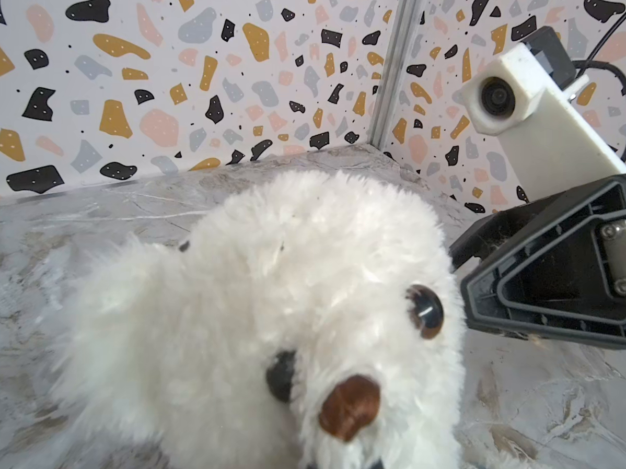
The shiny brown nose @ (350, 409), length end to end (millimetres)? No need to be exact. Digits only.
16
Width of the shiny brown nose @ (350, 409) please. (Unit: millimetres) No need to be exact. Digits only.
11
Estimate how far from the lens the shiny brown nose @ (350, 409) is. (Unit: millimetres) No need to be exact. Digits only.
83
